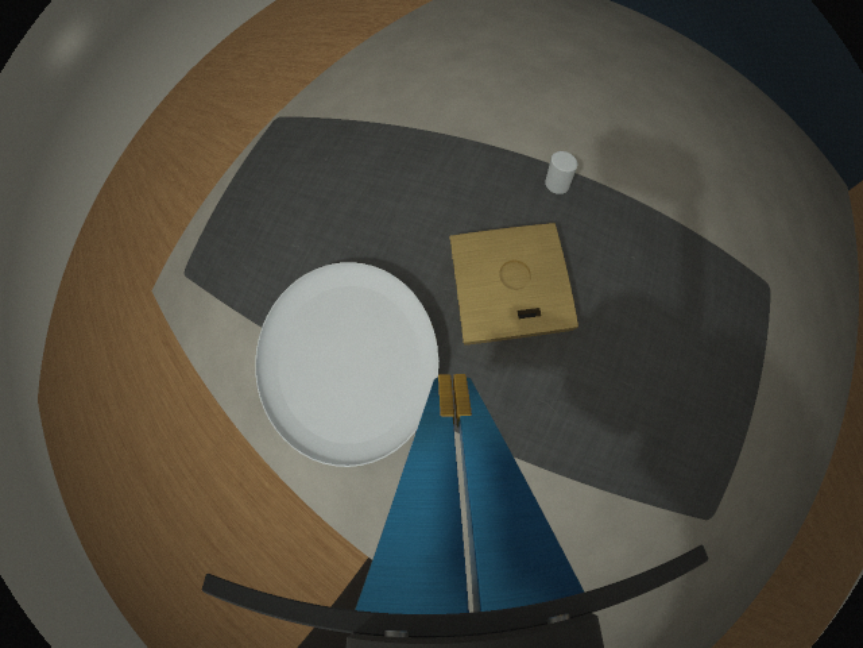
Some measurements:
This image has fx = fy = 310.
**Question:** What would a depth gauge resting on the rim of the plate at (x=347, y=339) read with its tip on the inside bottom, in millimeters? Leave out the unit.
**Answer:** 14

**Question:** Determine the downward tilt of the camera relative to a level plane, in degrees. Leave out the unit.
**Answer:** 76

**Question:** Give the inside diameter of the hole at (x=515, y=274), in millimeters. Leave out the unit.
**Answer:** 24

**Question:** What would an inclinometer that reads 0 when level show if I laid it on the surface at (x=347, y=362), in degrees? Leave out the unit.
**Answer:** 0

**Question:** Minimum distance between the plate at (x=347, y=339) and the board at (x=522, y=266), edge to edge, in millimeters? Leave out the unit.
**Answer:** 19

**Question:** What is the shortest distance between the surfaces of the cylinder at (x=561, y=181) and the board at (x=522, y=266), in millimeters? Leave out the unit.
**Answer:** 41

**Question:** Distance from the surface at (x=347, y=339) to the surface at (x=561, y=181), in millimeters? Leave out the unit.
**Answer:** 222

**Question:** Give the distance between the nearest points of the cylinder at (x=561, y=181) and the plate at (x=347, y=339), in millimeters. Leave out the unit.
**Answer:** 153

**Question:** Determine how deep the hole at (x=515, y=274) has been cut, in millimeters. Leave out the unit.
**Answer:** 5

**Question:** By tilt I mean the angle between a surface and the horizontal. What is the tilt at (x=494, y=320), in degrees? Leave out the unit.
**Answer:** 0

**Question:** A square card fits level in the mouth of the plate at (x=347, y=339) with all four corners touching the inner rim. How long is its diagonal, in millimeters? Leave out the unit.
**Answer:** 161

